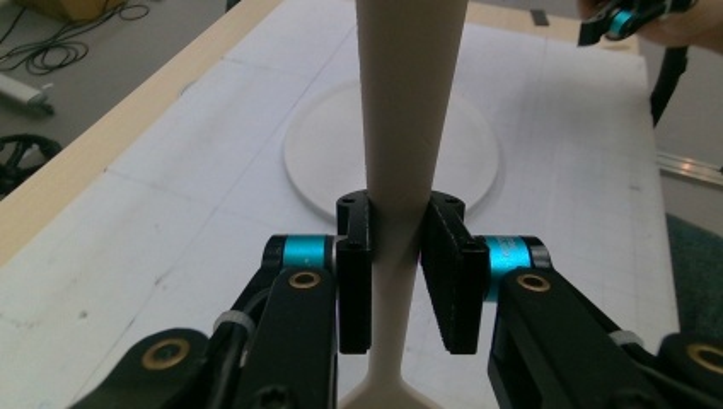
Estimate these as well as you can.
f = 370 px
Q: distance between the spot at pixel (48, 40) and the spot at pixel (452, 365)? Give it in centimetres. 216.9cm
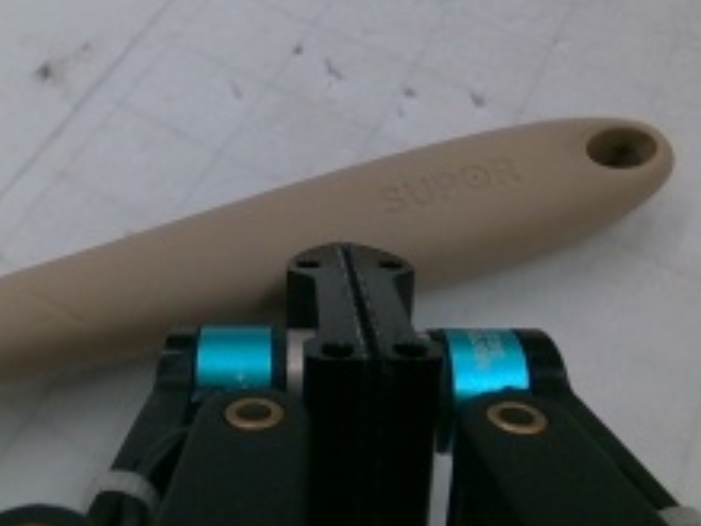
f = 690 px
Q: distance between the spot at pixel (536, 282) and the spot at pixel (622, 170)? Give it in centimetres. 2.6cm
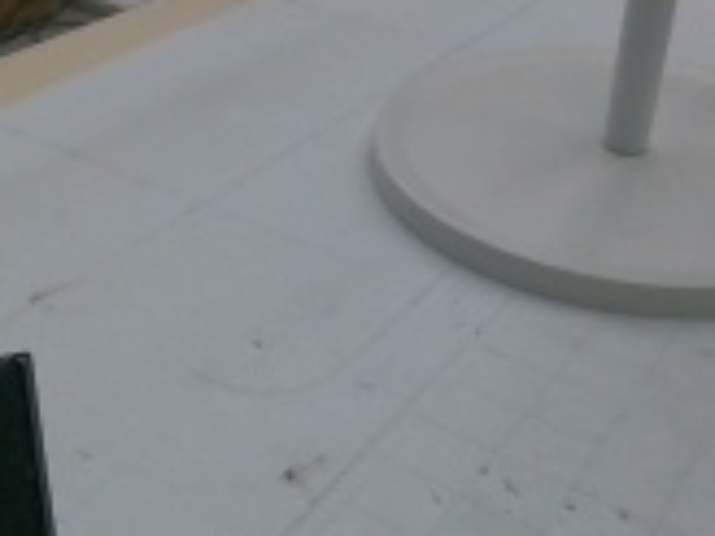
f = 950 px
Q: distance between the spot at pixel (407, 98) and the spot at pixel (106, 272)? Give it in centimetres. 16.5cm
